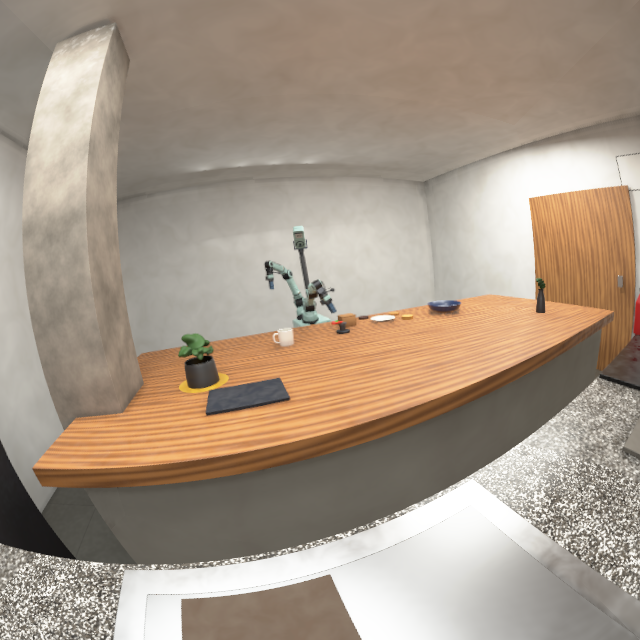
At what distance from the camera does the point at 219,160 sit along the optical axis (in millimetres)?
3214

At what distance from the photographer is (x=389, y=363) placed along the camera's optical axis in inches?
52.79

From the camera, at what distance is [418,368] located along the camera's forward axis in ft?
4.030

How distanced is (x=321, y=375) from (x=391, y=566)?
1002 millimetres

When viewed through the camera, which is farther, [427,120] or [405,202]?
[405,202]

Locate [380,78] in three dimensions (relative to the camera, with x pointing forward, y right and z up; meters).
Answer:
(1.772, 0.504, 2.012)

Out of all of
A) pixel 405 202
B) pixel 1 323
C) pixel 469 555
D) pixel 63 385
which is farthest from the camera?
pixel 405 202

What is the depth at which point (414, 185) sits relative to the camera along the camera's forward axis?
16.874 feet

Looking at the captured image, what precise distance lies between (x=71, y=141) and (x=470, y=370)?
6.660 ft

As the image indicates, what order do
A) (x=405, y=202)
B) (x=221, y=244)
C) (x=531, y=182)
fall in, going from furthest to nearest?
(x=405, y=202) > (x=221, y=244) > (x=531, y=182)

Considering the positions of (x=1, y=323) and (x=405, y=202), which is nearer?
(x=1, y=323)

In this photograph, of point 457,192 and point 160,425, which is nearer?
point 160,425

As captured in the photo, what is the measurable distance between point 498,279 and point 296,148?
358.3 centimetres

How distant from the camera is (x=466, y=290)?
15.497 ft

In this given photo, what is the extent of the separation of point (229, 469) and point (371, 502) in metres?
0.653

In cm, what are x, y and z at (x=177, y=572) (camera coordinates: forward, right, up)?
(30.0, -23.2, -41.2)

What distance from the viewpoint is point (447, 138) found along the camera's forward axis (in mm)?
2993

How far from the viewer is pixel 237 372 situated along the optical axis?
1.441 metres

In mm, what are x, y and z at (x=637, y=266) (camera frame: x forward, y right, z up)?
(1731, 3501, 590)

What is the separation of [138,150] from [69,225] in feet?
7.499

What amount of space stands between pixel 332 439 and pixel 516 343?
46.21 inches

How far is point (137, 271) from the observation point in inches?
154.38

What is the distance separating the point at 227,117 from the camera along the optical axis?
2186mm
